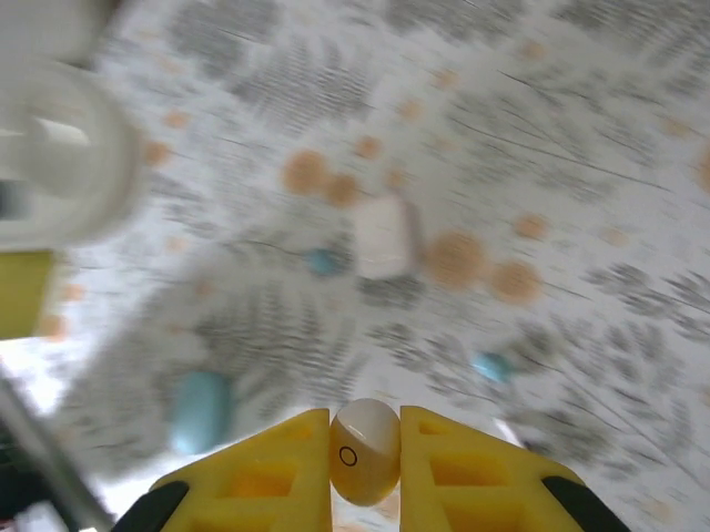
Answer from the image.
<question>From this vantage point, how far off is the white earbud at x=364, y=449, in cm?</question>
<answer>Approximately 8.2 cm.</answer>
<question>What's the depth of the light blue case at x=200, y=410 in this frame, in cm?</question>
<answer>Approximately 31.3 cm.</answer>
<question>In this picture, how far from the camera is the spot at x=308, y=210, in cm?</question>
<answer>Approximately 35.0 cm.</answer>
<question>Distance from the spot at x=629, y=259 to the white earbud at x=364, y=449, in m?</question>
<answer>Approximately 0.240 m.</answer>
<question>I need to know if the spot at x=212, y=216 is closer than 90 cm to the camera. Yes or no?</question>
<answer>Yes.</answer>
